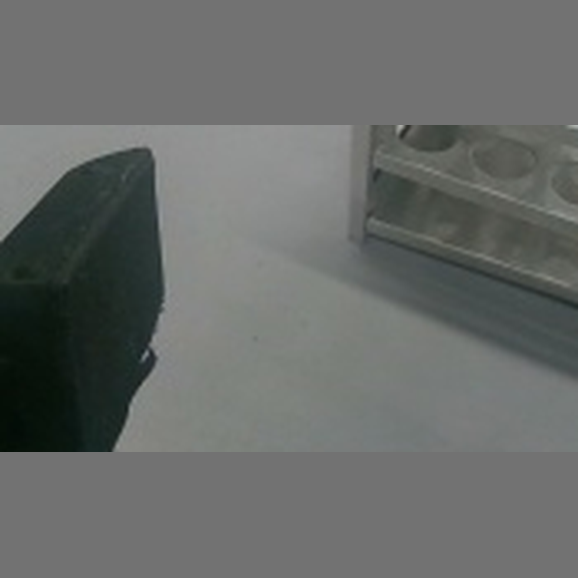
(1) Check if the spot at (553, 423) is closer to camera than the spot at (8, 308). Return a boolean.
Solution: false
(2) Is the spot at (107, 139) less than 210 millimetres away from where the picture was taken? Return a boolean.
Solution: false
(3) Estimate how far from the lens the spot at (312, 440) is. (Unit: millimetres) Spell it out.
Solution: one hundred ninety-nine millimetres
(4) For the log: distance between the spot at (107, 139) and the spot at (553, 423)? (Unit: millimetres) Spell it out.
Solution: one hundred eighty-five millimetres
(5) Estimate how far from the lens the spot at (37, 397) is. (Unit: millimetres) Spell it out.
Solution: seventy-five millimetres
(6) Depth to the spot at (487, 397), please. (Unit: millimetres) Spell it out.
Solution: two hundred five millimetres
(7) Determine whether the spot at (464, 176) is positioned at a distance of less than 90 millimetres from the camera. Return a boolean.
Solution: false
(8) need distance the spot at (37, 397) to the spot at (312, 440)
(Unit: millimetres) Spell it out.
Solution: one hundred thirty-one millimetres
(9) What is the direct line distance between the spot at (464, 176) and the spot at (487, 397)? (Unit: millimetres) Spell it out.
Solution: sixty-three millimetres
